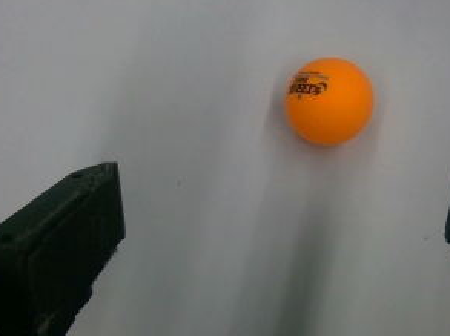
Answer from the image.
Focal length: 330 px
**Question:** For a two-finger grasp, how wide is the ball?
**Answer:** roughly 3.9cm

